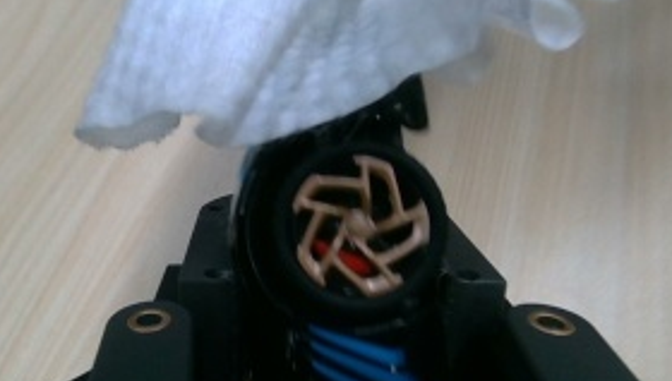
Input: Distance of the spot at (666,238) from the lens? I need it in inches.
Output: 7.2 inches.
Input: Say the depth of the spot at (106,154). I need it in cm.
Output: 20.2 centimeters.
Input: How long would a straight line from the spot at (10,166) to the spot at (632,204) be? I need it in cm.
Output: 23.5 centimeters.
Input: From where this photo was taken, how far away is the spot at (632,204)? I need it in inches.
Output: 7.5 inches.
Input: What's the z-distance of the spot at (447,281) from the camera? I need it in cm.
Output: 7.6 centimeters.
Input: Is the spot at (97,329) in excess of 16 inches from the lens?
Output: No.
